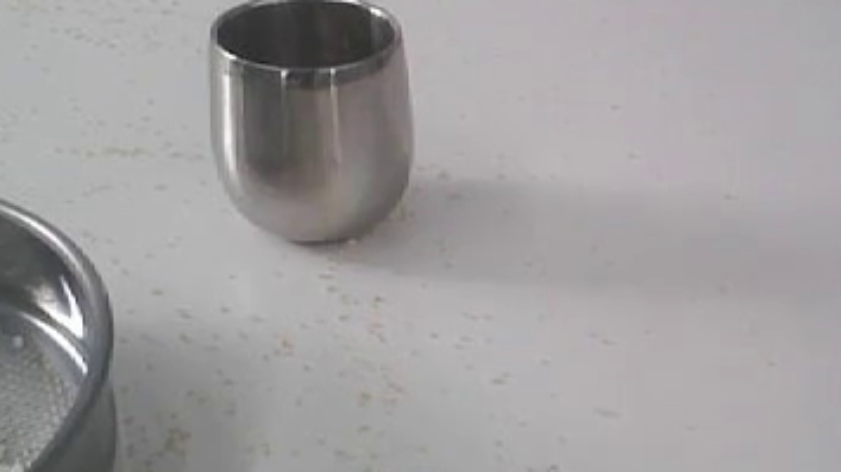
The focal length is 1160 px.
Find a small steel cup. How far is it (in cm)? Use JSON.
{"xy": [313, 135], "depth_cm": 41.6}
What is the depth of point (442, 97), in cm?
55.8
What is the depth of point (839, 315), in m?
0.43
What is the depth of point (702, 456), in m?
0.37
